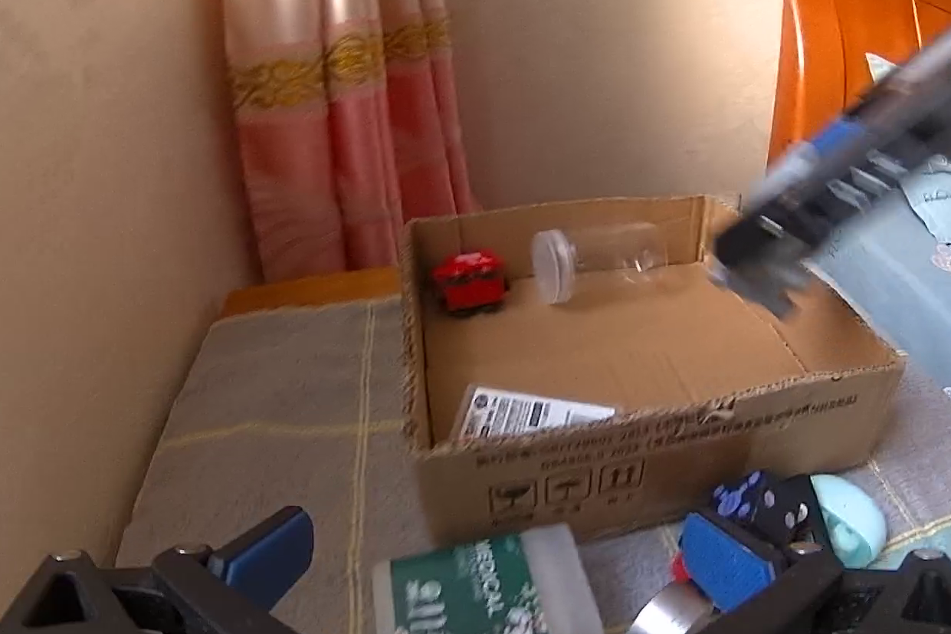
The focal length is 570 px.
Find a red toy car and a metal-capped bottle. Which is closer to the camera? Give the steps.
Red toy car: at (470, 280), depth ≈ 39.5 cm
Metal-capped bottle: at (666, 621), depth ≈ 19.2 cm
Compare the depths: 19.2 < 39.5
Closer to the camera: metal-capped bottle
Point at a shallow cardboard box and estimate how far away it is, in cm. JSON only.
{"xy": [657, 467], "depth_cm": 24.3}
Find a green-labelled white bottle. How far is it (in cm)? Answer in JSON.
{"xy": [490, 602], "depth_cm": 20.2}
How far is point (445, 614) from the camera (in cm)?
19.9
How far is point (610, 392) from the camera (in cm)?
33.0
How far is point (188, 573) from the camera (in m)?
0.08
